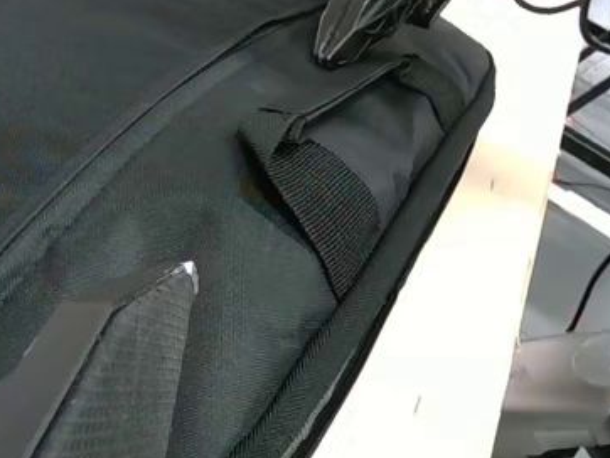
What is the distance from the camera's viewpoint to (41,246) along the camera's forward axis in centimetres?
18.5

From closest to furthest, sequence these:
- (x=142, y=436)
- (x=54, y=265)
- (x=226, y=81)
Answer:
1. (x=142, y=436)
2. (x=54, y=265)
3. (x=226, y=81)

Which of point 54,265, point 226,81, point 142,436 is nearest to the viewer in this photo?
point 142,436

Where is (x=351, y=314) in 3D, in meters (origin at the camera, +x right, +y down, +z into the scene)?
(0.015, 0.027, 0.207)

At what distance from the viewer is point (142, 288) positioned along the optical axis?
87mm

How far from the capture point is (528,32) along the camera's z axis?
1.527 ft

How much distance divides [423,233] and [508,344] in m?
0.056

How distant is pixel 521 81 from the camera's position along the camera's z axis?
404 mm

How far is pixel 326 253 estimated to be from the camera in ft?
0.702

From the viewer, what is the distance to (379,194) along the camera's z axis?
0.247 meters

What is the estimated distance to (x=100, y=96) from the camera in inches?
9.53

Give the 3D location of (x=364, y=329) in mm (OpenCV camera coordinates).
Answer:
(19, 31, 206)

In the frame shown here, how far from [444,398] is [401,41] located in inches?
7.61

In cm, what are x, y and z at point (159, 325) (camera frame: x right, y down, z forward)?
(-1.9, 1.3, 9.0)

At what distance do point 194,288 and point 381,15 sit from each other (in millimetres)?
233

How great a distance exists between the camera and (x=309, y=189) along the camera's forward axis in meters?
0.228

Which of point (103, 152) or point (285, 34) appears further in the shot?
point (285, 34)

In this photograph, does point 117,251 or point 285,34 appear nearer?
point 117,251

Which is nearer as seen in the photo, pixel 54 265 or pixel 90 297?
pixel 90 297

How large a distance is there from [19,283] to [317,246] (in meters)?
0.087

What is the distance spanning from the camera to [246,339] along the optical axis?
18.4 cm

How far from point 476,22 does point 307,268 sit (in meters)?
0.321

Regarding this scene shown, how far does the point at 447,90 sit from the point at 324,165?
0.110 metres
